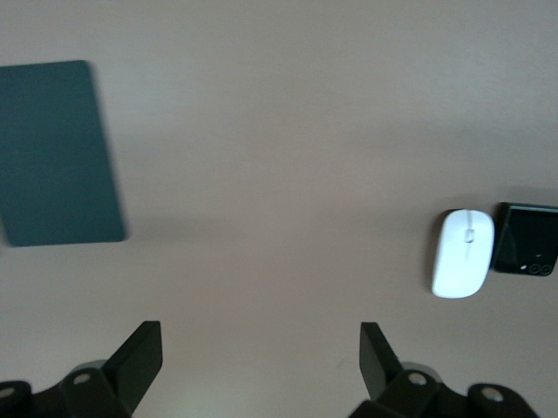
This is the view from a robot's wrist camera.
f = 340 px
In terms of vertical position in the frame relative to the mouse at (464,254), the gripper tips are further down.
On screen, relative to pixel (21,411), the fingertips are higher.
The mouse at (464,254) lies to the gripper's right.
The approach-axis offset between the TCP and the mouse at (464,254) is 22.0 cm.
